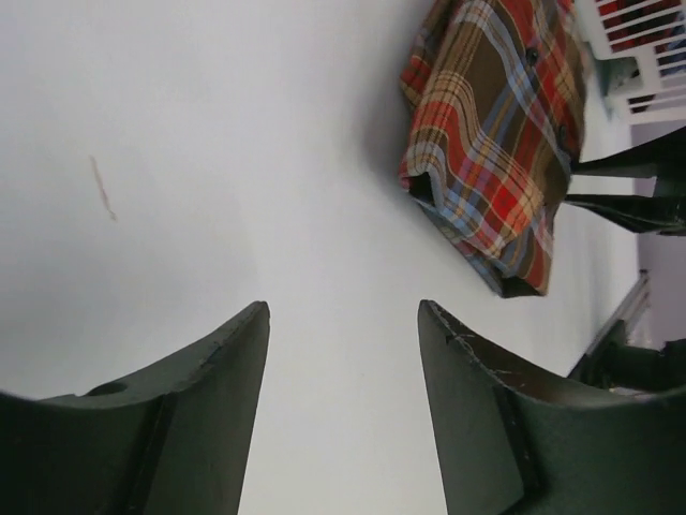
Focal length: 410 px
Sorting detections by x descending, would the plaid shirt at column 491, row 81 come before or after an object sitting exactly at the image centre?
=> before
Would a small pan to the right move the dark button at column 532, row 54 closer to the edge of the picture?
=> no
